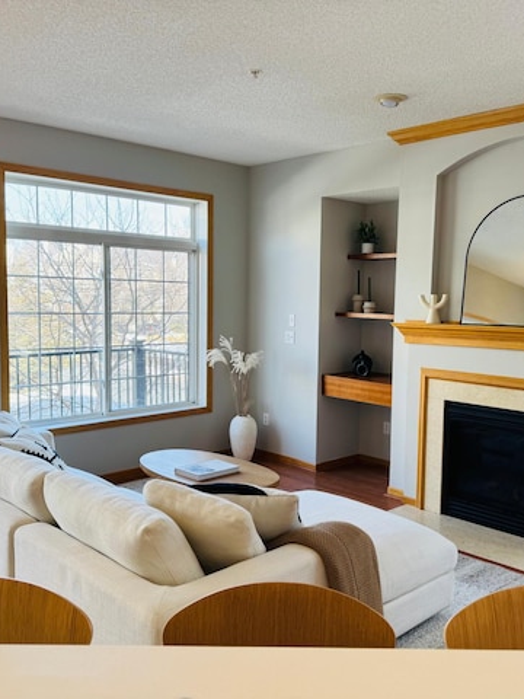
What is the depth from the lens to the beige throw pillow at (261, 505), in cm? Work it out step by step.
Opposite edges: (202, 489), (299, 502)
Actual span across the view ~ 35.3 cm
Span in the image = sqrt((299 - 202)**2 + (502 - 489)**2) = 98 px
Focal length ~ 630 px
Depth = focal length * actual span / span in the image = 630 * 35.3 / 98 = 226.9 cm
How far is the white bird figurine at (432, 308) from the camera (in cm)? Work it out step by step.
Opposite edges: (433, 293), (433, 323)
Actual span across the view ~ 20.6 cm
Span in the image = 323 - 293 = 30 px
Depth = focal length * actual span / span in the image = 630 * 20.6 / 30 = 432.6 cm
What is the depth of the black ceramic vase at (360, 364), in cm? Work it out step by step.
Opposite edges: (362, 350), (362, 378)
Actual span across the view ~ 24.0 cm
Span in the image = 378 - 350 = 28 px
Depth = focal length * actual span / span in the image = 630 * 24.0 / 28 = 540.0 cm
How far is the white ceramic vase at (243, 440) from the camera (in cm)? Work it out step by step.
Opposite edges: (246, 414), (246, 461)
Actual span across the view ~ 39.9 cm
Span in the image = 461 - 414 = 47 px
Depth = focal length * actual span / span in the image = 630 * 39.9 / 47 = 534.8 cm
